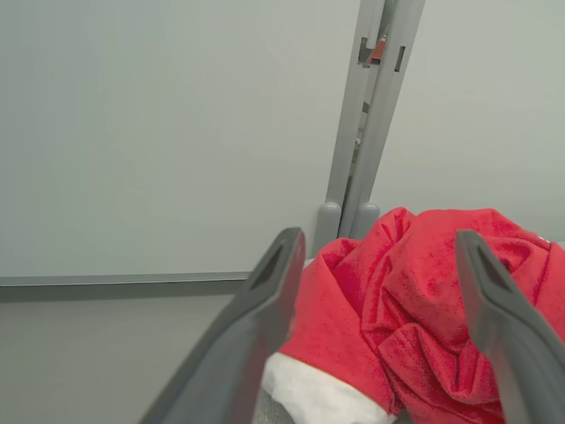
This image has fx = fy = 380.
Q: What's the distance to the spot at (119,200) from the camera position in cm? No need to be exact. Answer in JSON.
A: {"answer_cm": 61}
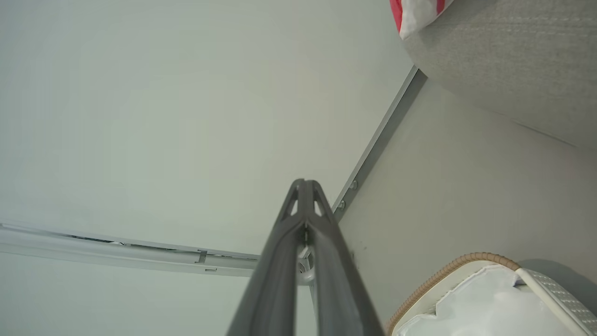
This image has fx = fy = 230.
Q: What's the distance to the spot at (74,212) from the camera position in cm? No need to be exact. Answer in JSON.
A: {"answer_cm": 68}
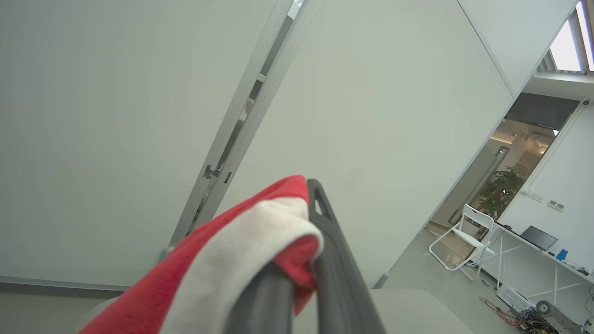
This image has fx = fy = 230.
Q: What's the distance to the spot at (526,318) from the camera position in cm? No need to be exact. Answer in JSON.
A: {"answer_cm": 192}
